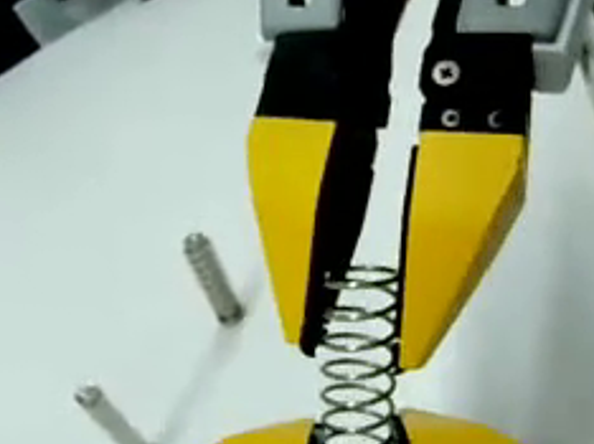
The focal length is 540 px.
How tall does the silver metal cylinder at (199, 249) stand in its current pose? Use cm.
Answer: 5.5
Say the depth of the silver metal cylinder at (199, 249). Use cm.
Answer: 26.2
